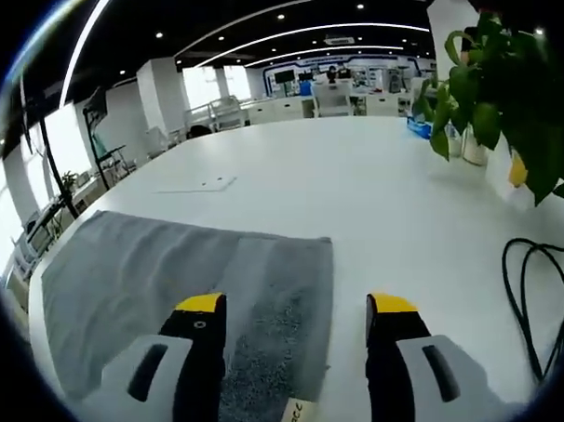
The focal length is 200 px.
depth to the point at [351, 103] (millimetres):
2145
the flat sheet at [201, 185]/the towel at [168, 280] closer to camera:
towel
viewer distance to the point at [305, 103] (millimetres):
2317
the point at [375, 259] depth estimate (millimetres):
160
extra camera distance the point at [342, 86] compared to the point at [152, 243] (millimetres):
1834
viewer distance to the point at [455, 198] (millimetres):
196
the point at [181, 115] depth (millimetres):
3903
